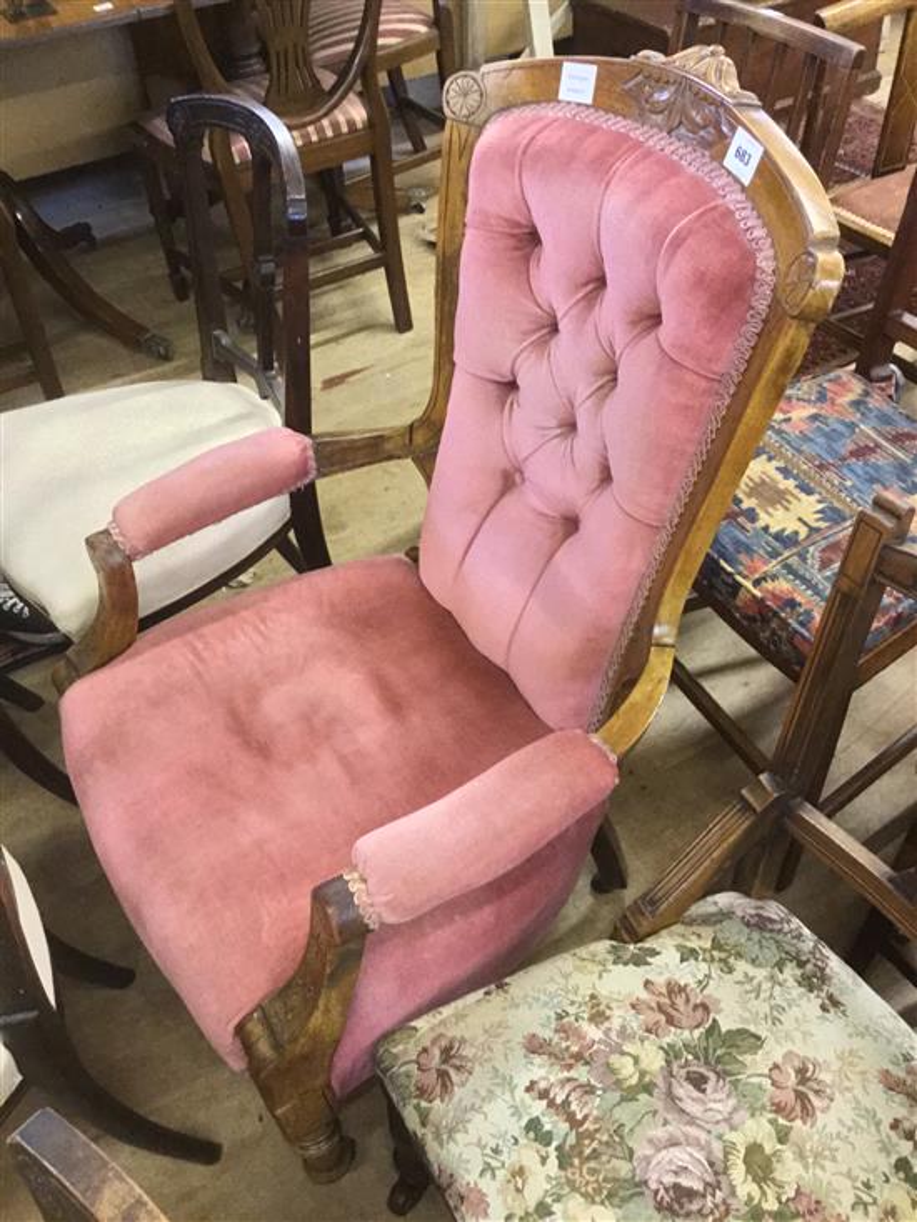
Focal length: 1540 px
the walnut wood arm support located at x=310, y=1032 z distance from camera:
4.7 feet
